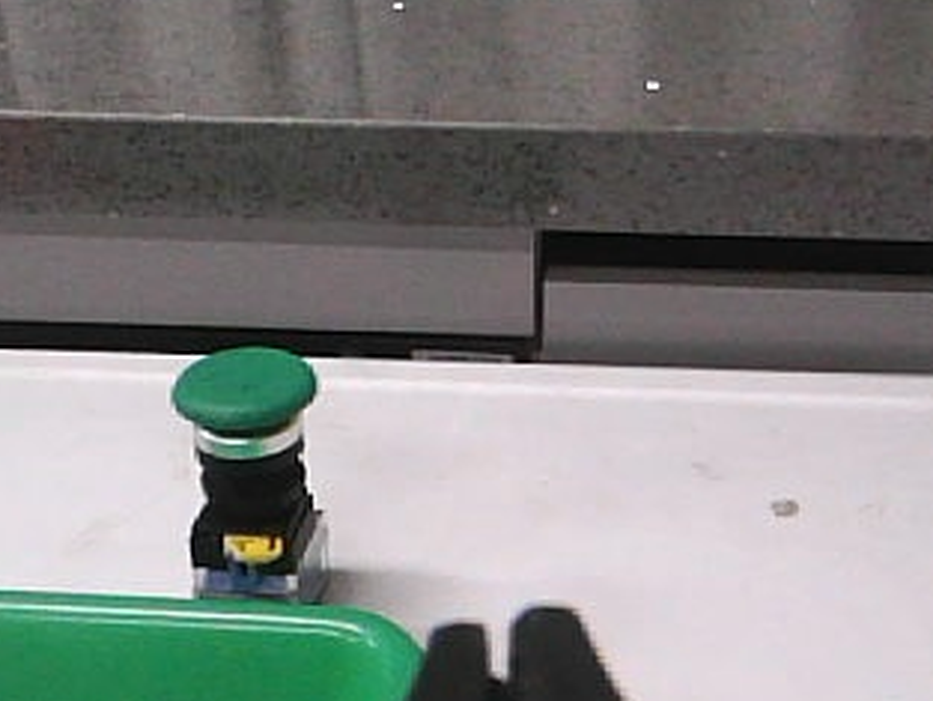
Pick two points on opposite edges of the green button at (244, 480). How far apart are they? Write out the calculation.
Physical size ≈ 6.6 cm
Edges: (244, 350), (244, 595)
Apparent size = 595 − 350 = 245 px
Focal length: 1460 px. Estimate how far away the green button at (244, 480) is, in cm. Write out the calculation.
Distance = focal length × physical size ÷ apparent size = 1460 × 6.6 ÷ 245 = 39.3 cm
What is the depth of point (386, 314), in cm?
56.6
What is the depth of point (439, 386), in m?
0.55
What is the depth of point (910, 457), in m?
0.50
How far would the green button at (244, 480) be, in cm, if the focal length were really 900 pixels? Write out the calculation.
Distance = focal length × physical size ÷ apparent size = 900 × 6.6 ÷ 245 = 24.2 cm
